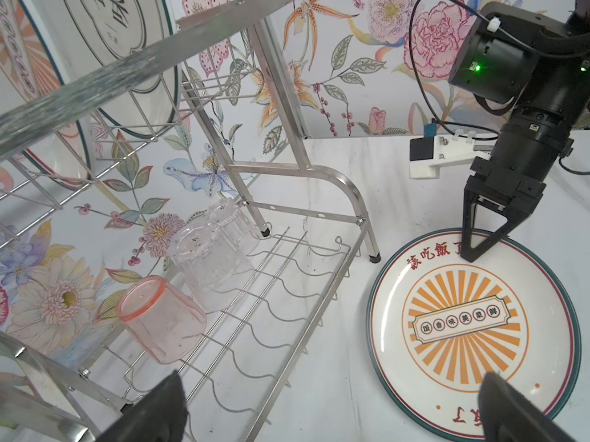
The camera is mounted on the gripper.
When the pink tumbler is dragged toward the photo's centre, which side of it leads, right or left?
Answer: Right
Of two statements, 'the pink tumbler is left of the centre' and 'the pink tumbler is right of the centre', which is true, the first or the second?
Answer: The first
